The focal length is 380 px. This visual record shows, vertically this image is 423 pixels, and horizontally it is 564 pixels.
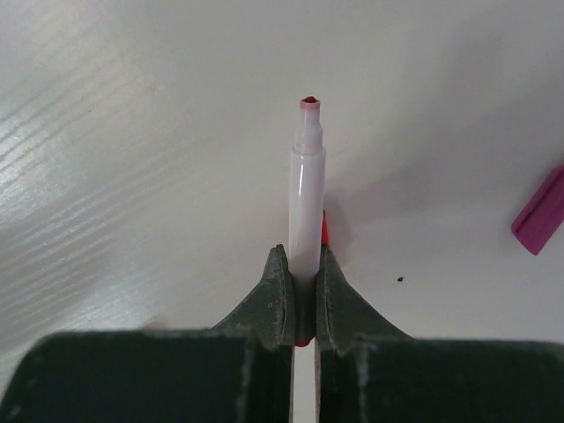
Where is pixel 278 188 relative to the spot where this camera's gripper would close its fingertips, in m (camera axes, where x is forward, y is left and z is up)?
(0.007, 0.011, 0.026)

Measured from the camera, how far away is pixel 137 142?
153 mm

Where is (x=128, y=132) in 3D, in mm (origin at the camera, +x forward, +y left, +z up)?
(152, 59, 31)

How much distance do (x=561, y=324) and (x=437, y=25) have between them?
156 millimetres

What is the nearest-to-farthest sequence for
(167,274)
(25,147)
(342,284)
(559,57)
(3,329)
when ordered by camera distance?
1. (342,284)
2. (559,57)
3. (25,147)
4. (167,274)
5. (3,329)

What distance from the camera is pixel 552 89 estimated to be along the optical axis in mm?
130

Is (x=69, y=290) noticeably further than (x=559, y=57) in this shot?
Yes

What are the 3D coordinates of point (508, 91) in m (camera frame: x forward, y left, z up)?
(0.132, -0.083, 0.044)

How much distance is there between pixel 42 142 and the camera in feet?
0.514

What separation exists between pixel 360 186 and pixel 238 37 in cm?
7.2

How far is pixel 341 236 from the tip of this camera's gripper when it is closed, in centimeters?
2.3

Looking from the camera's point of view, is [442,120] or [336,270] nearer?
[336,270]

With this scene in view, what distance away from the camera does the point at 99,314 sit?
0.641 ft

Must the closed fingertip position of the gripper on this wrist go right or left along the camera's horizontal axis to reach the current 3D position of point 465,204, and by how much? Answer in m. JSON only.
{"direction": "right", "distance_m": 0.067}

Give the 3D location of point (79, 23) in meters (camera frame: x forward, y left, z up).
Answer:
(0.136, 0.070, 0.065)

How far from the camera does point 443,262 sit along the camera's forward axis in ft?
0.544

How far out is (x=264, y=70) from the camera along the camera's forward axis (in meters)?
0.137

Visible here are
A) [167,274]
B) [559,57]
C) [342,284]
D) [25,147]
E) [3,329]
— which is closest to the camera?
[342,284]

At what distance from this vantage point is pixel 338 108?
0.140 m

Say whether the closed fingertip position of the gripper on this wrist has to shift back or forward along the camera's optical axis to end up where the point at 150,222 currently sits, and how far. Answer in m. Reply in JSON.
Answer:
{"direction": "forward", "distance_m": 0.020}

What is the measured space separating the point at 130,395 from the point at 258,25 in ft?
0.414

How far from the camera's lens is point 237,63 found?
0.448ft

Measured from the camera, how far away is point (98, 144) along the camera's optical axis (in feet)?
0.509

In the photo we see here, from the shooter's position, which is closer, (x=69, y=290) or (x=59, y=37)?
(x=59, y=37)

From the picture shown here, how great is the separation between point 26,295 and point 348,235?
0.159 meters

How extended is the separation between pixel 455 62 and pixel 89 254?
173 mm

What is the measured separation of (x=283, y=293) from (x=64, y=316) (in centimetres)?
15.1
